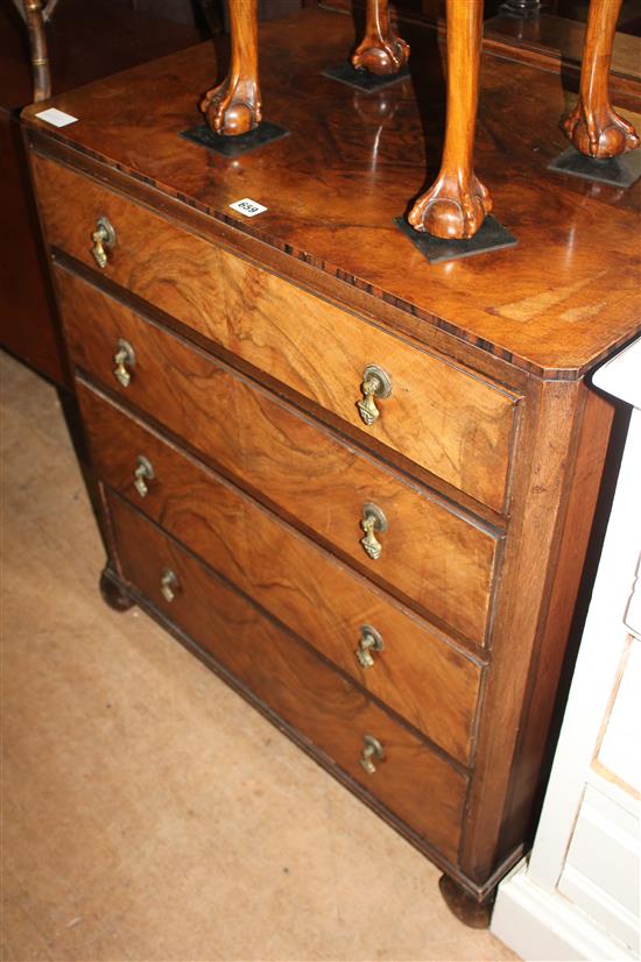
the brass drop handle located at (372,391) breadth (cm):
3
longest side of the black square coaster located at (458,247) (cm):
11
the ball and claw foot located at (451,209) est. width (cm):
8
